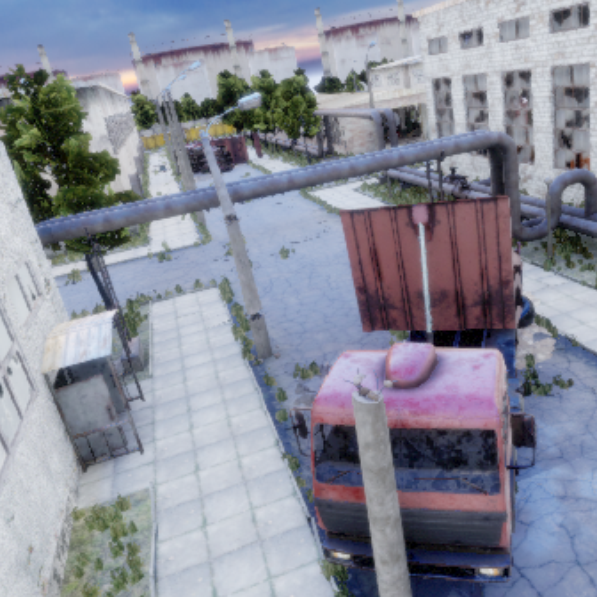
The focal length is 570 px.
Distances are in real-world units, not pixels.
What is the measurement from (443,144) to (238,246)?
8375 mm

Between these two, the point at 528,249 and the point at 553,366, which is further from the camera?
the point at 528,249

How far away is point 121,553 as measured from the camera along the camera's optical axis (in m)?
11.8

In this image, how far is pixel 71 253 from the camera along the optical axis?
38.5m

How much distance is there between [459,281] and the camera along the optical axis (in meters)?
10.5

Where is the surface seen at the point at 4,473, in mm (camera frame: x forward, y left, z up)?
(10464, 5069, -3061)

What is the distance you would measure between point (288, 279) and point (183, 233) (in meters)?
15.4

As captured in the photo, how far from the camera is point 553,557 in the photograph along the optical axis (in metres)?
9.42

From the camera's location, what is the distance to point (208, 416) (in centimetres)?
1627

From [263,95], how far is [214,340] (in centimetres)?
5352

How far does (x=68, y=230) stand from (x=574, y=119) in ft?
137

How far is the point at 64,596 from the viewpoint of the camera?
11208mm

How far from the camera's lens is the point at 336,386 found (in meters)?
8.88

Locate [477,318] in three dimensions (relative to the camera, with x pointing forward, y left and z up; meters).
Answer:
(10.80, -3.52, -0.40)

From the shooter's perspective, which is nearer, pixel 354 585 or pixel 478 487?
pixel 478 487

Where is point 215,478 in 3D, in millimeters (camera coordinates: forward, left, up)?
(13553, 1874, -4234)

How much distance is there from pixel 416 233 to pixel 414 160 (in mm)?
10611

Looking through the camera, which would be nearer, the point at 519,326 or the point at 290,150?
the point at 519,326

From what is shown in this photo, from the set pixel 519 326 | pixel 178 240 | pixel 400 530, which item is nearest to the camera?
pixel 400 530

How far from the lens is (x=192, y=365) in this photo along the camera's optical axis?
19647 mm

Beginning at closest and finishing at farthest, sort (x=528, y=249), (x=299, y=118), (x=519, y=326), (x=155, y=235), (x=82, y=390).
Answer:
(x=82, y=390) < (x=519, y=326) < (x=528, y=249) < (x=155, y=235) < (x=299, y=118)

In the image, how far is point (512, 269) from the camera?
1005 cm

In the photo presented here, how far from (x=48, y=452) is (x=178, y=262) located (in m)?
20.4
